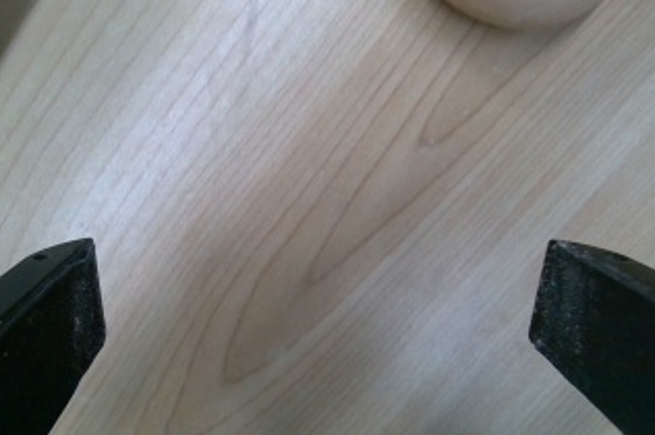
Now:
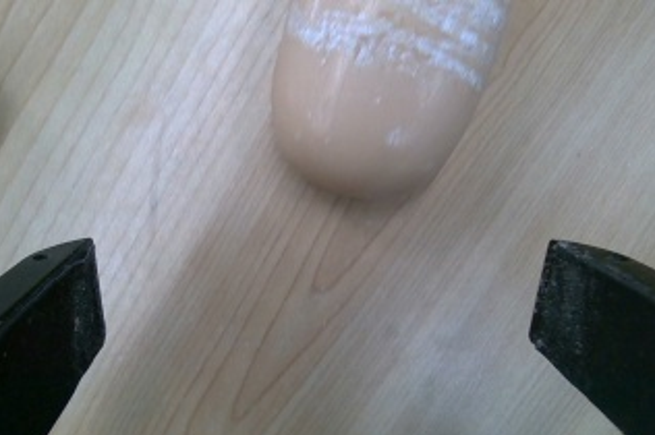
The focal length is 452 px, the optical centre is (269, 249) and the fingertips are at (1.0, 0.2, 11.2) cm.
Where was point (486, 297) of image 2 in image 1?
[616, 175]
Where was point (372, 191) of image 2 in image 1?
[514, 22]
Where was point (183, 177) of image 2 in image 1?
out of view
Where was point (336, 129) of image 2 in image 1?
out of view
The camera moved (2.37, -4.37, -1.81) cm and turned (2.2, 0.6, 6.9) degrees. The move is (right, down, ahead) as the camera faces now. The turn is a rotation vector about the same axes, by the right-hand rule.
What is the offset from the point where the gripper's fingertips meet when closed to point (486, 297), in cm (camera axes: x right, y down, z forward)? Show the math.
Same point in image 1: (616, 175)
Lens distortion: small
With the camera's turn undone = (616, 175) rotated by (-2.2, -0.6, -6.9) degrees = (596, 153)
Disparity in y = 153 - 297 = -144 px
Pixels from centre = 153 - 249 = -96 px
Depth = (focal length * move down - pixels from centre * move ahead) / disparity = (452 * (-4.37) - (-96) * (-1.81)) / (-144) = (-1975.24 - 173.76) / (-144) = -2149 / (-144) = 14.9 cm
Right of the camera = (x - centre x) * depth / focal length = (486 - 269) * 14.9 / 452 = 7.2 cm
Down from the camera = (y - centre y) * depth / focal length = (297 - 249) * 14.9 / 452 = 1.6 cm
Offset = (right, down, depth) - fingertips = (7.2, 1.6, 14.9) - (1.0, 0.2, 11.2) = (6.2, 1.4, 3.7) cm
Would the fingertips close on that exact spot? no
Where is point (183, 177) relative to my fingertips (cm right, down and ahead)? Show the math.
Same point in image 1: out of view, so can't triangulate
Estimated depth ≈ 14.3 cm
Right of the camera = (x - centre x) * depth / focal length = (183 - 269) * 14.3 / 452 = -2.7 cm
Down from the camera = (y - centre y) * depth / focal length = (177 - 249) * 14.3 / 452 = -2.3 cm
Offset = (right, down, depth) - fingertips = (-2.7, -2.3, 14.3) - (1.0, 0.2, 11.2) = (-3.7, -2.5, 3.1) cm
Would the fingertips close on that exact spot? no
